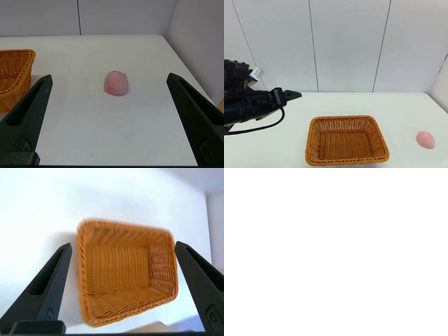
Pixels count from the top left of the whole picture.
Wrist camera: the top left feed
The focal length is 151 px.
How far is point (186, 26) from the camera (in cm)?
53.3
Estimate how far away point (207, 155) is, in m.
0.08
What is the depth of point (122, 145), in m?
0.29
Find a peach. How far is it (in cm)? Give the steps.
Location: (116, 82)
Edge pixels: (104, 80), (128, 85)
Size in pixels = √((128 - 104)² + (85 - 80)²) = 25 px
Physical size ≈ 6.4 cm
Depth = focal length · physical size / size in pixels = 151 · 6.4 / 25 = 38.7 cm
